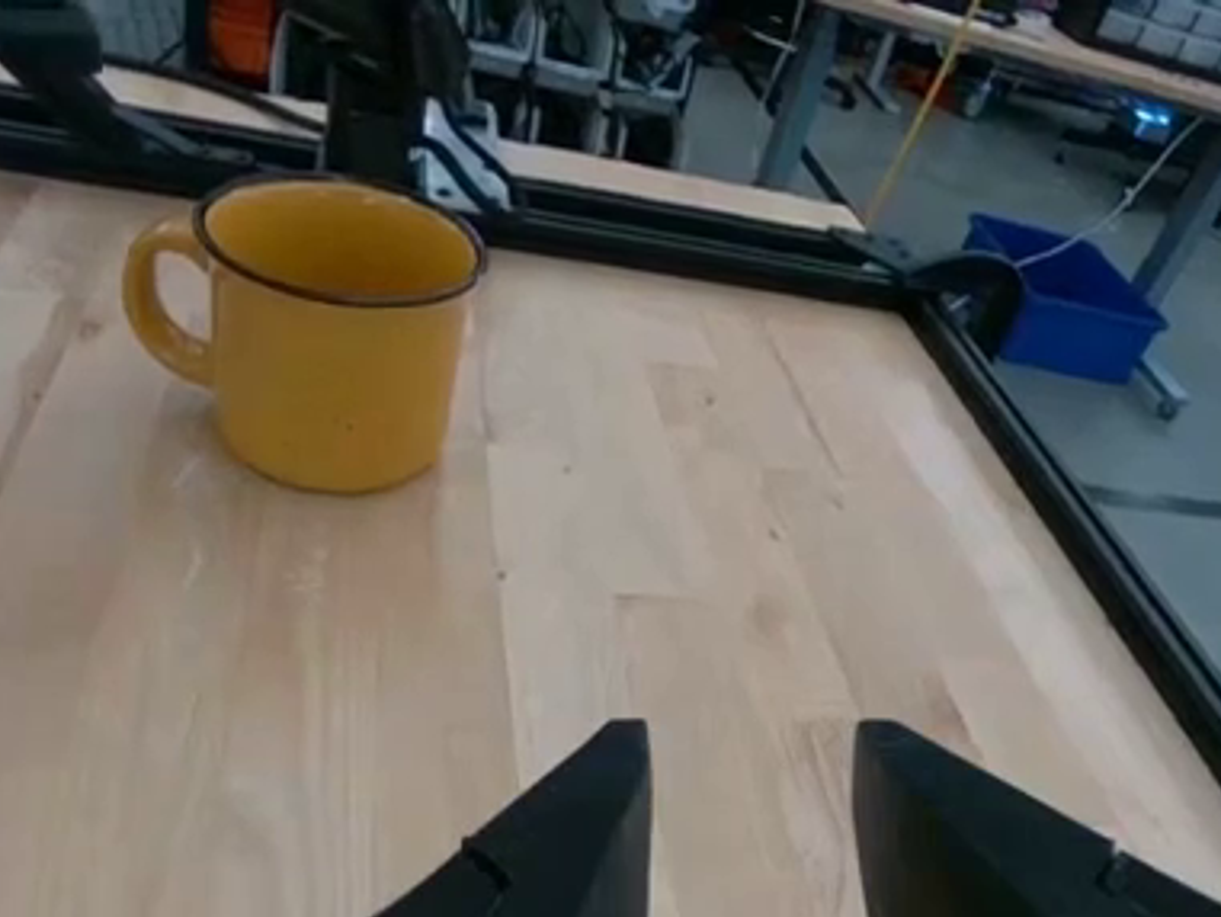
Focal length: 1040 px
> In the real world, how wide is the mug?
0.144 m
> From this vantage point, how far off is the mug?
0.373 m
